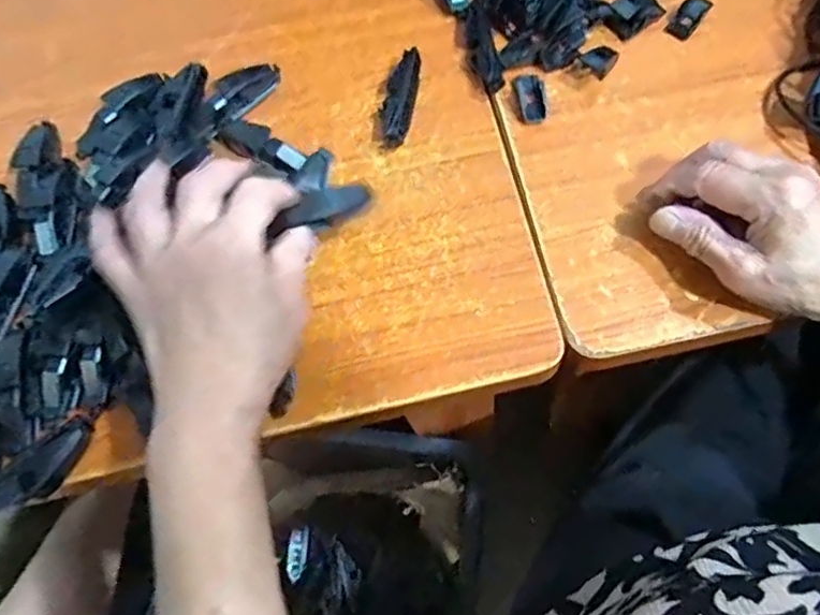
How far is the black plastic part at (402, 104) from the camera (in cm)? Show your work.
Opposite edges: (412, 47), (387, 148)
Actual span ≈ 7.3 cm
Span in pixels = √((412 − 387)² + (148 − 47)²) = 104 px
Focal length ≈ 640 px
Distance from the camera = focal length × actual span ÷ span in pixels = 640 × 7.3 ÷ 104 = 44.9 cm
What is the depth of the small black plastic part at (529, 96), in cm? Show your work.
Opposite edges: (525, 74), (536, 124)
Actual span ≈ 3.5 cm
Span in pixels = √((536 − 525)² + (124 − 74)²) = 51 px
Distance from the camera = focal length × actual span ÷ span in pixels = 640 × 3.5 ÷ 51 = 43.9 cm
